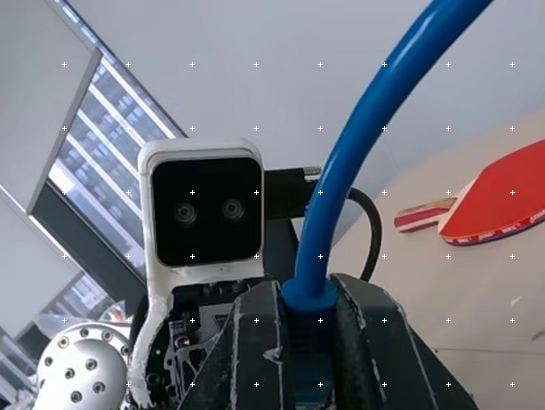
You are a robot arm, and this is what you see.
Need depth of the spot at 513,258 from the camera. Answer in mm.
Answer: around 393 millimetres
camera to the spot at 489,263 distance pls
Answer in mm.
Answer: around 409 millimetres
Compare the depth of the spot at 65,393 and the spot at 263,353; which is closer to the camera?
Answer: the spot at 263,353
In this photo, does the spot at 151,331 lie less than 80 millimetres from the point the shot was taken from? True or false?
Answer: false
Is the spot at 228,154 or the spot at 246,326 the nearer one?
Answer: the spot at 246,326
